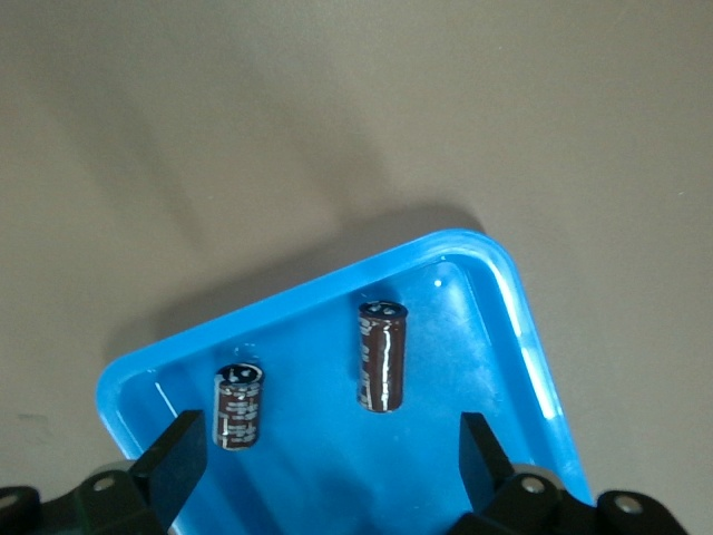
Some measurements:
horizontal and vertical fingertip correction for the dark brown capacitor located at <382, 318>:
Right: 23mm and up: 30mm.
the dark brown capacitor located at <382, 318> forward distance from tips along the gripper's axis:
80mm.
